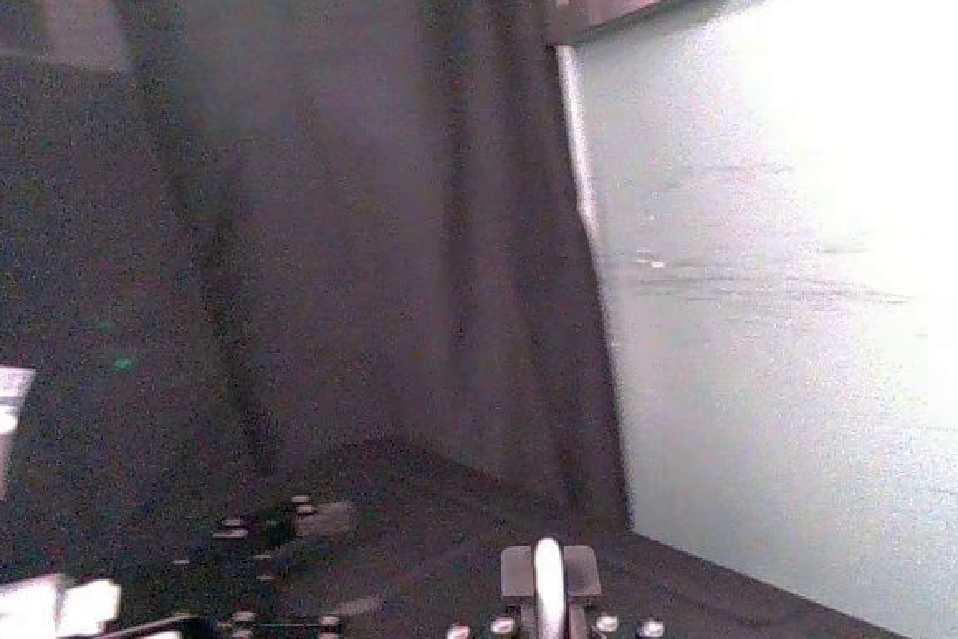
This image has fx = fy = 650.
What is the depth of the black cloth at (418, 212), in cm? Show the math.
Physical span ≈ 47.5 cm
Edges: (197, 253), (573, 185)
Span in pixels = √((573 - 197)² + (253 - 185)²) = 382 px
Depth = focal length · physical span / span in pixels = 650 · 47.5 / 382 = 80.8 cm
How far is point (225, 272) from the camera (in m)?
0.768
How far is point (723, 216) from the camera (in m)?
0.752
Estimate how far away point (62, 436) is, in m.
0.689
